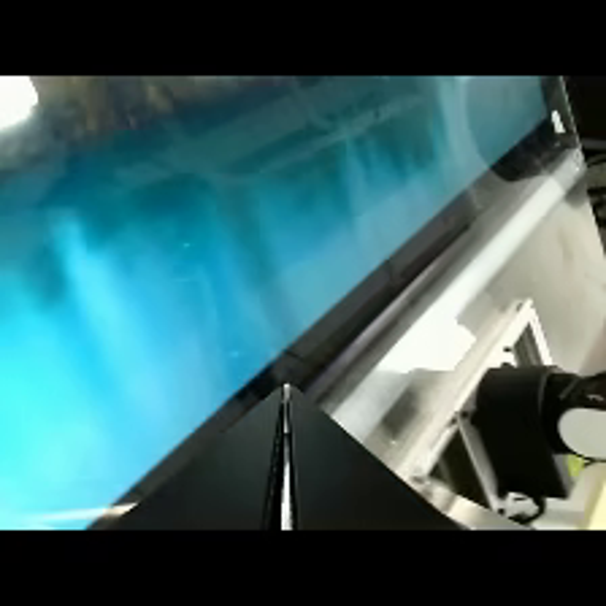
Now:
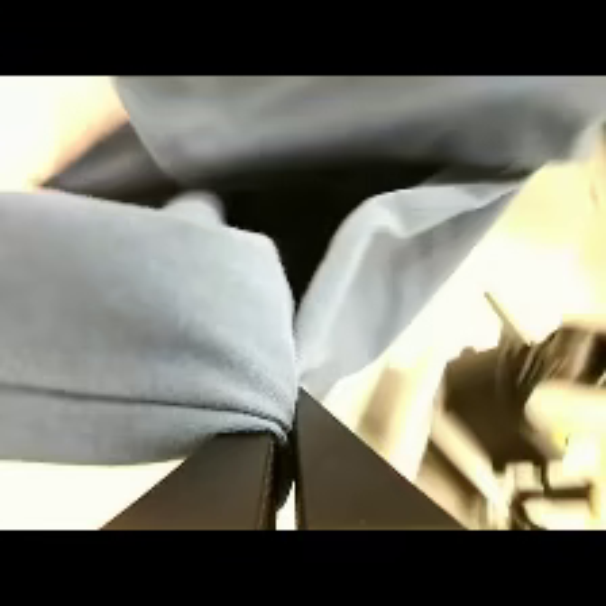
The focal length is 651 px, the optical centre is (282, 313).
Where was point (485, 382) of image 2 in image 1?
[520, 404]
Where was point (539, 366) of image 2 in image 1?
[578, 402]
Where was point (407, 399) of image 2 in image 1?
[440, 398]
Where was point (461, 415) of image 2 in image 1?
[484, 430]
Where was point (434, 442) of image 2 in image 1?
[454, 446]
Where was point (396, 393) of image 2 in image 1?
[433, 389]
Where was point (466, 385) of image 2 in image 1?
[499, 403]
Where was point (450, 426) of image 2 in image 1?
[471, 437]
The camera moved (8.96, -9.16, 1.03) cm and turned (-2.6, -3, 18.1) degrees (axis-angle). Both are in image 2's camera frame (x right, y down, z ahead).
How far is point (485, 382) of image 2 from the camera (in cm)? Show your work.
Same point in image 1: (520, 404)
Lens distortion: small
Corrected for the turn = (520, 404) rotated by (2.6, 3, -18.1) degrees = (571, 291)
Shift in y = 291 - 382 = -91 px
Pixels from centre = 291 - 313 = -22 px
Depth = (focal length * move down - pixels from centre * move ahead) / shift = (651 * (-9.16) - (-22) * 1.03) / (-91) = (-5963.16 - (-22.66)) / (-91) = -5940.5 / (-91) = 65.3 cm
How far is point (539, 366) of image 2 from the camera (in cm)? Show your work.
Same point in image 1: (578, 402)
Lens distortion: small
Corrected for the turn = (578, 402) rotated by (2.6, 3, -18.1) degrees = (628, 271)
Shift in y = 271 - 366 = -95 px
Pixels from centre = 271 - 313 = -42 px
Depth = (focal length * move down - pixels from centre * move ahead) / shift = (651 * (-9.16) - (-42) * 1.03) / (-95) = (-5963.16 - (-43.26)) / (-95) = -5919.9 / (-95) = 62.3 cm
